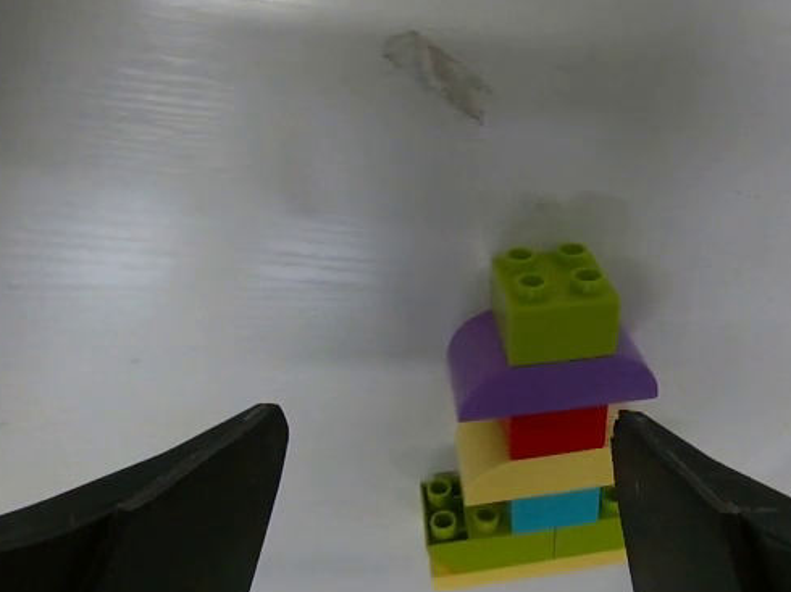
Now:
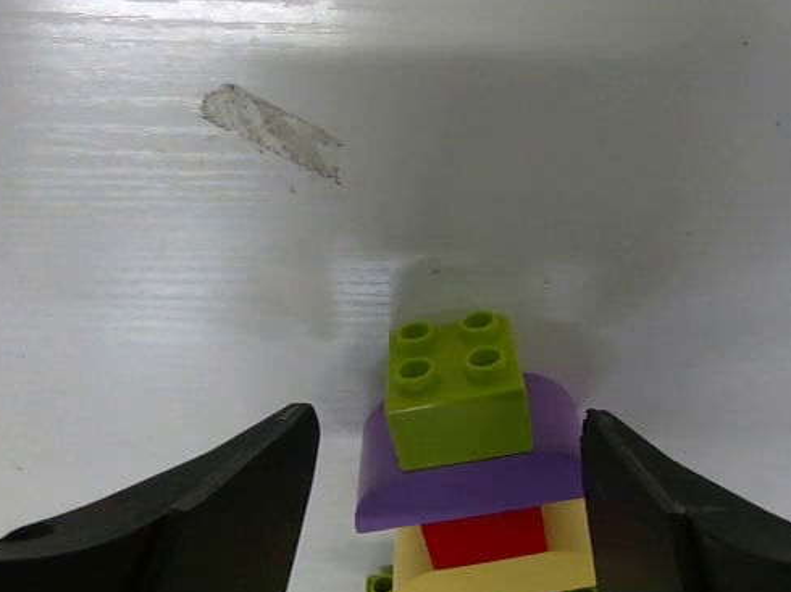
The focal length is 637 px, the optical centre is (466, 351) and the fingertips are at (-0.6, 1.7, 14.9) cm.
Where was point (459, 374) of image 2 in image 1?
[566, 287]
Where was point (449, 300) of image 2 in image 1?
[545, 232]
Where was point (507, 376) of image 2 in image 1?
[604, 291]
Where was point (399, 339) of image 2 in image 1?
[507, 259]
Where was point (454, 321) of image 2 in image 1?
[550, 249]
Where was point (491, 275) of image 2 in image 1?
[583, 213]
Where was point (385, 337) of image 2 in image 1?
[490, 258]
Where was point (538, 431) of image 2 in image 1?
[620, 338]
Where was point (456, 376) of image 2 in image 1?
[563, 288]
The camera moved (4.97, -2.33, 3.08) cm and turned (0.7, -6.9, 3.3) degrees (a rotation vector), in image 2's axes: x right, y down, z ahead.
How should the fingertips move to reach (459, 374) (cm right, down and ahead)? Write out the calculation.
Match in image 1: (566, 287)
Lens distortion: small
Corrected for the turn = (566, 287) rotated by (-0.7, 6.9, -3.3) degrees = (643, 285)
Shift in x = 643 − 459 = 184 px
Pixels from centre = 643 − 466 = 177 px
Depth = (focal length × move right − pixels from centre × move ahead) / shift = (637 × 4.97 − 177 × 3.08) / 184 = (3165.89 − 545.16) / 184 = 2620.73 / 184 = 14.2 cm
Right of the camera = (x − centre x) × depth / focal length = (459 − 466) × 14.2 / 637 = -0.2 cm
Down from the camera = (y − centre y) × depth / focal length = (374 − 351) × 14.2 / 637 = 0.5 cm
From the fingertips = (right, down, depth) − fingertips = (-0.2, 0.5, 14.2) − (-0.6, 1.7, 14.9) = (0.4, -1.2, -0.7) cm
Between the fingers? maybe
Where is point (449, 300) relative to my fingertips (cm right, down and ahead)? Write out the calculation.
Match in image 1: (545, 232)
Lens distortion: small
Corrected for the turn = (545, 232) rotated by (-0.7, 6.9, -3.3) degrees = (617, 231)
Shift in x = 617 − 449 = 168 px
Pixels from centre = 617 − 466 = 151 px
Depth = (focal length × move right − pixels from centre × move ahead) / shift = (637 × 4.97 − 151 × 3.08) / 168 = (3165.89 − 465.08) / 168 = 2700.81 / 168 = 16.1 cm
Right of the camera = (x − centre x) × depth / focal length = (449 − 466) × 16.1 / 637 = -0.4 cm
Down from the camera = (y − centre y) × depth / focal length = (300 − 351) × 16.1 / 637 = -1.3 cm
From the fingertips = (right, down, depth) − fingertips = (-0.4, -1.3, 16.1) − (-0.6, 1.7, 14.9) = (0.2, -3.0, 1.2) cm
Between the fingers? no
